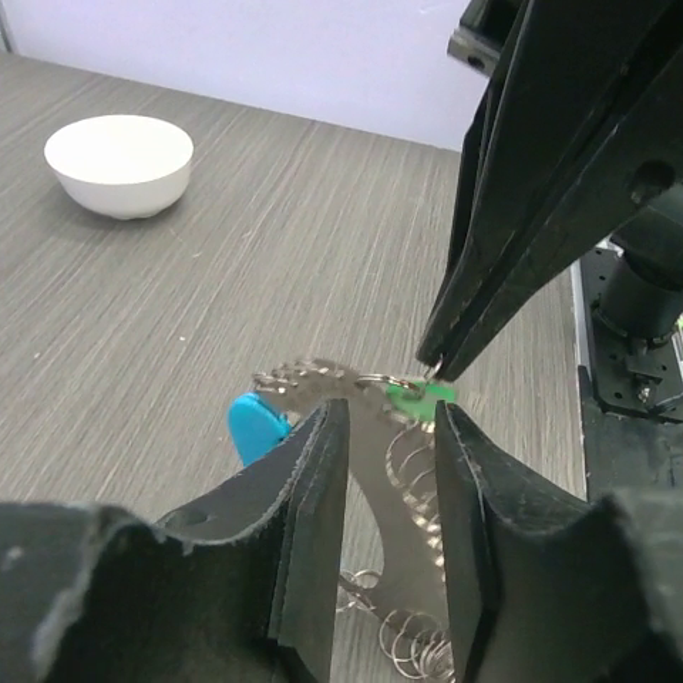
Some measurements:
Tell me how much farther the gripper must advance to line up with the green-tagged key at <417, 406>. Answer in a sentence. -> The axial distance from the jaws to the green-tagged key at <417, 406> is 14 millimeters.
